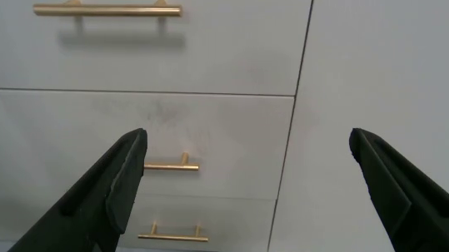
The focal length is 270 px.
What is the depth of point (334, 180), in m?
0.437
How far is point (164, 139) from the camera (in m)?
0.384
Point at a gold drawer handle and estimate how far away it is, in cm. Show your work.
Location: (71, 8)
Endpoints: (33, 7), (181, 7)
Size in pixels = 181 - 33 = 148 px
Physical size ~ 13.3 cm
Depth = focal length * physical size / size in pixels = 270 * 13.3 / 148 = 24.3 cm
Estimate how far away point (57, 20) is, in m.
0.272
